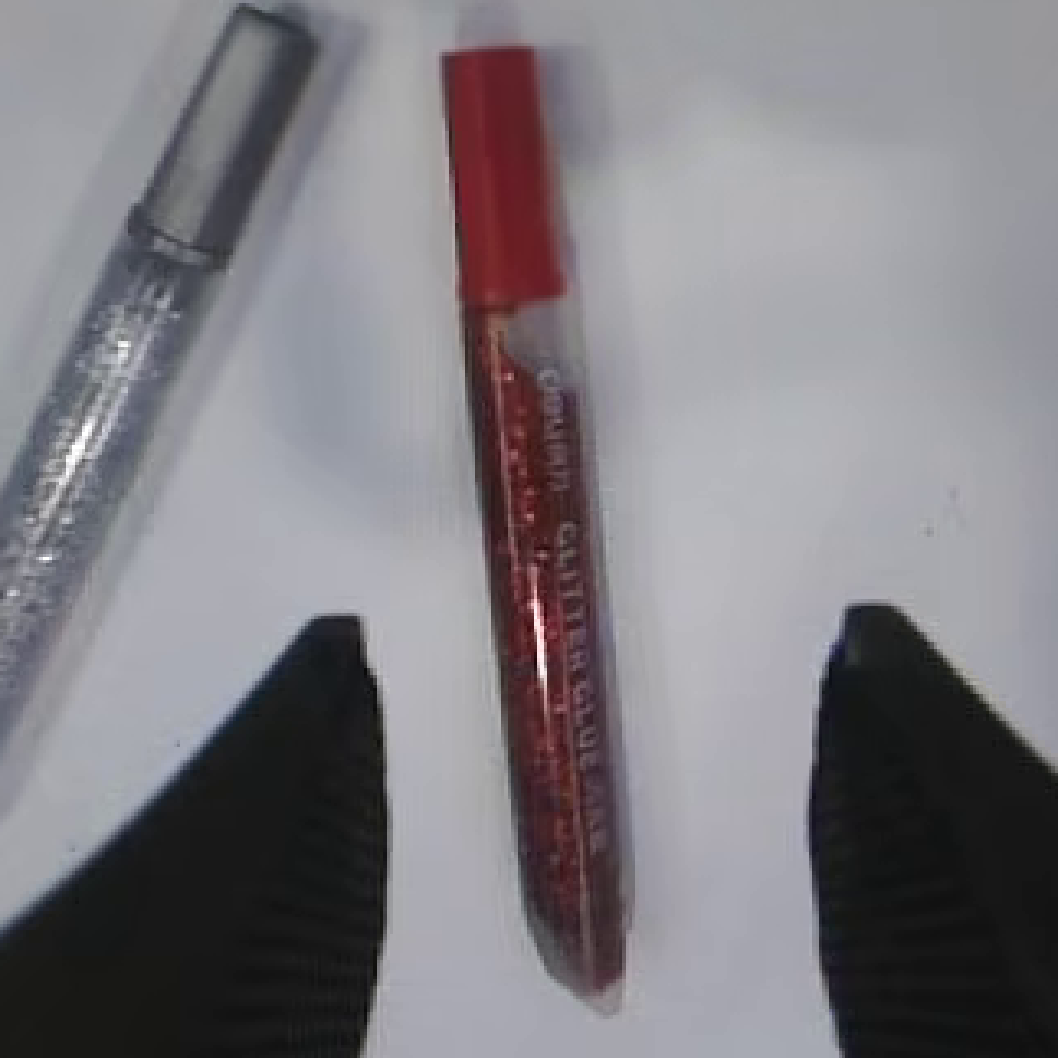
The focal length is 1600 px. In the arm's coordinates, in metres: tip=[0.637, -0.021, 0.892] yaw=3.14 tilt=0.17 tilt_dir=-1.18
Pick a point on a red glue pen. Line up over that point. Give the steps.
Red glue pen: at (538, 545)
Going straight down, the gripper lands at: (626, 323)
Gap right in the image: about -0.011 m
Gap up in the image: about -0.026 m
Image right, in the arm's axes = (cos(yaw), sin(yaw)) = (cos(3.14), sin(3.14)) = (-1.000, 0.002)
Image up, in the arm's axes = (-sin(yaw), cos(yaw)) = (-0.002, -1.000)
Move = gap right * image right + gap up * image up = -0.011 * (-1.000, 0.002) + (-0.026) * (-0.002, -1.000) = (0.011, 0.026) m
Goal = tip + move = (0.637, -0.021) + (0.011, 0.026) = (0.648, 0.005) m
Distance to move = sqrt(0.011^2 + 0.026^2) = 0.028 m
Lined up already (within 0.02 m)? 0.028 >= 0.02, so no
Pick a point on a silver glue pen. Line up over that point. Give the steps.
Silver glue pen: at (93, 430)
Going straight down, the gripper lands at: (626, 323)
Gap right in the image: about -0.068 m
Gap up in the image: about -0.012 m
Image right, in the arm's axes = (cos(yaw), sin(yaw)) = (cos(3.14), sin(3.14)) = (-1.000, 0.002)
Image up, in the arm's axes = (-sin(yaw), cos(yaw)) = (-0.002, -1.000)
Move = gap right * image right + gap up * image up = -0.068 * (-1.000, 0.002) + (-0.012) * (-0.002, -1.000) = (0.068, 0.012) m
Goal = tip + move = (0.637, -0.021) + (0.068, 0.012) = (0.705, -0.009) m
Distance to move = sqrt(0.068^2 + 0.012^2) = 0.069 m
Lined up already (within 0.02 m)? 0.069 >= 0.02, so no
